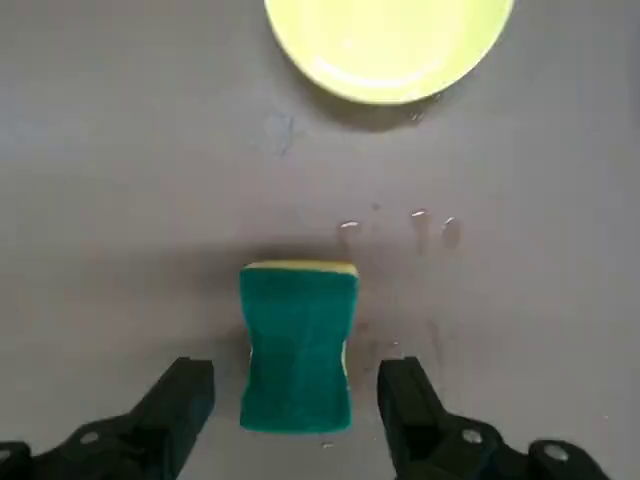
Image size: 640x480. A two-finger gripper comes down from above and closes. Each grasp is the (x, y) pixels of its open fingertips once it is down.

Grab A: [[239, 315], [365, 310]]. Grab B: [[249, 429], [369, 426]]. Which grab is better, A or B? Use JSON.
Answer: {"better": "A", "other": "slips"}

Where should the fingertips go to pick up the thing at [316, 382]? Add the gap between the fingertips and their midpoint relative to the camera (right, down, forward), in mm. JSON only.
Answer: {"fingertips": [[238, 335], [362, 340]], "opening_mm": 79, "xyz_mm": [-15, 60, 247]}

